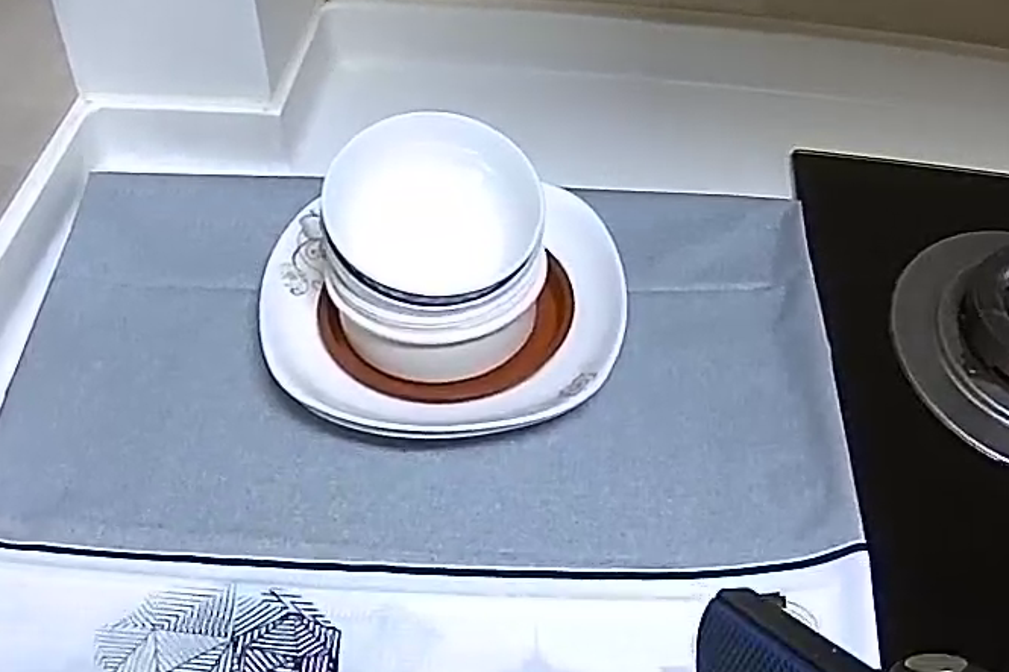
width of the top white ceramic bowl at (430, 207)? [m]
A gripper closing on the top white ceramic bowl at (430, 207) needs an opening of about 0.118 metres.

Estimate the camera's range to the larger white plate at (304, 370). [m]
Measured from the camera, the larger white plate at (304, 370) is 0.631 metres away.

